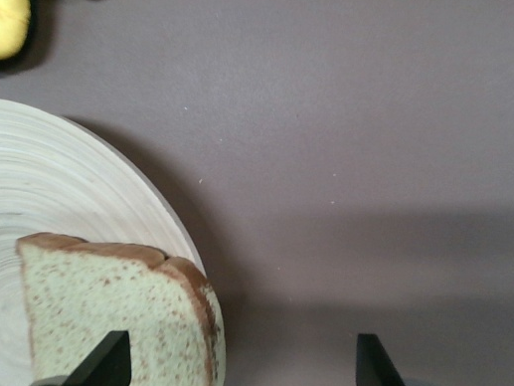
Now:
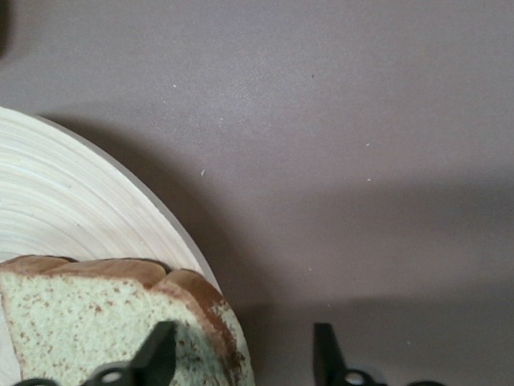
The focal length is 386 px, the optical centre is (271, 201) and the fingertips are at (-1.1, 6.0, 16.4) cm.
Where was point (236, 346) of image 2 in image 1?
[215, 319]
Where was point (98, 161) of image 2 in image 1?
[119, 163]
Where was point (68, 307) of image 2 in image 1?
[80, 278]
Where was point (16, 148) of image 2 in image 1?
[51, 145]
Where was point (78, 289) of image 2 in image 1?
[91, 265]
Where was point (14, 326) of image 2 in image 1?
[29, 290]
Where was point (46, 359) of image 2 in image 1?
[54, 319]
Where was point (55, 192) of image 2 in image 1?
[78, 184]
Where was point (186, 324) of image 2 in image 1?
[178, 299]
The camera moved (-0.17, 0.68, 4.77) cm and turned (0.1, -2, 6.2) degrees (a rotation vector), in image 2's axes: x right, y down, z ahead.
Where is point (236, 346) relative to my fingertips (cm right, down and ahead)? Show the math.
Match in image 1: (215, 319)
Lens distortion: small
Without the rotation = (215, 319) rotated by (-0.1, 2, -6.2) degrees = (242, 324)
Shift in y = 324 - 346 = -22 px
Pixels from centre = 324 - 201 = 123 px
Depth = (focal length * move down - pixels from centre * move ahead) / shift = (386 * 0.68 - 123 * 4.77) / (-22) = (262.48 - 586.71) / (-22) = -324.23 / (-22) = 14.7 cm
Right of the camera = (x - centre x) * depth / focal length = (236 - 271) * 14.7 / 386 = -1.3 cm
Down from the camera = (y - centre y) * depth / focal length = (346 - 201) * 14.7 / 386 = 5.5 cm
Offset = (right, down, depth) - fingertips = (-1.3, 5.5, 14.7) - (-1.1, 6.0, 16.4) = (-0.2, -0.5, -1.7) cm
Would closing now pinch that exact spot? yes
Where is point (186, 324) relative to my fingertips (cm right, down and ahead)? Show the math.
Match in image 1: (178, 299)
Lens distortion: small
Without the rotation = (178, 299) rotated by (-0.1, 2, -6.2) degrees = (203, 308)
Shift in x = 203 - 186 = 17 px
Pixels from centre = 203 - 271 = -68 px
Depth = (focal length * move right - pixels from centre * move ahead) / shift = (386 * (-0.17) - (-68) * 4.77) / 17 = (-65.62 - (-324.36)) / 17 = 258.74 / 17 = 15.2 cm
Right of the camera = (x - centre x) * depth / focal length = (186 - 271) * 15.2 / 386 = -3.3 cm
Down from the camera = (y - centre y) * depth / focal length = (324 - 201) * 15.2 / 386 = 4.8 cm
Offset = (right, down, depth) - fingertips = (-3.3, 4.8, 15.2) - (-1.1, 6.0, 16.4) = (-2.2, -1.2, -1.2) cm
Would closing now pinch that exact spot? maybe
